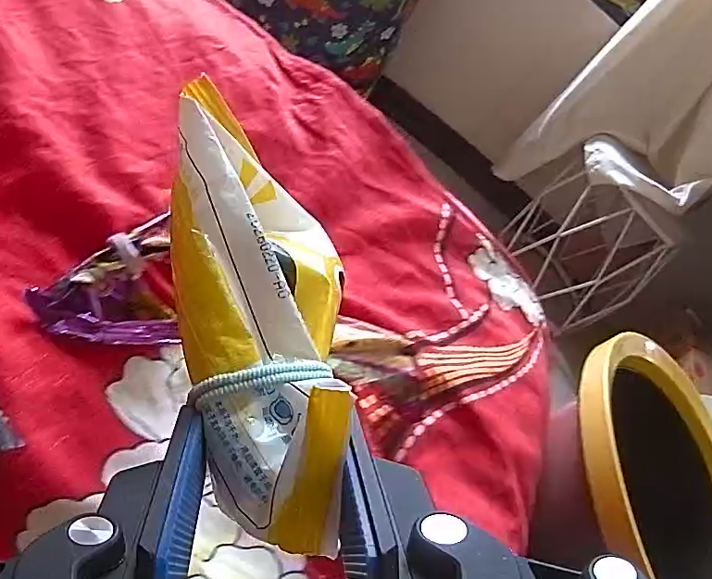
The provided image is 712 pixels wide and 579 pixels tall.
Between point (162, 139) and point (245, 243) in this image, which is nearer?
point (245, 243)

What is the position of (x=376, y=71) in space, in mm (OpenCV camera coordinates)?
(59, -503, 1263)

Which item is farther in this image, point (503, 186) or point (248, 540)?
point (503, 186)

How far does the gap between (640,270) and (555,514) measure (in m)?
1.153

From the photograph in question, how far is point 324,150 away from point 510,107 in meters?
1.246

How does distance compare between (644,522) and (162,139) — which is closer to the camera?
(162,139)

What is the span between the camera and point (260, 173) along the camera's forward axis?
0.136 m

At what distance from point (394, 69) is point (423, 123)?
168 mm

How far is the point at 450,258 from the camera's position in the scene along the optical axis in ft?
1.168

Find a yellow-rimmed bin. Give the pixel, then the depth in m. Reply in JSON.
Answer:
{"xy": [668, 487], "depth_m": 0.456}

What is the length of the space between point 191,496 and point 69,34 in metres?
0.282

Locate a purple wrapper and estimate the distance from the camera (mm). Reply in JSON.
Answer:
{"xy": [113, 302], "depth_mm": 190}

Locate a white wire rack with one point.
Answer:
(585, 246)

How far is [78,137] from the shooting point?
232mm

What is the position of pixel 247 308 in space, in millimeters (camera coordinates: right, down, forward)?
(-23, 4, 120)

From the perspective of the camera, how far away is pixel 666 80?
111.7 centimetres

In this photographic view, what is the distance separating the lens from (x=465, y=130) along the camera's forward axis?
1.515 meters

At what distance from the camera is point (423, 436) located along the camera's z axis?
25.4 centimetres

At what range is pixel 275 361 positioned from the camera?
11.7 centimetres

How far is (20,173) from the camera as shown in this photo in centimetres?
19.9
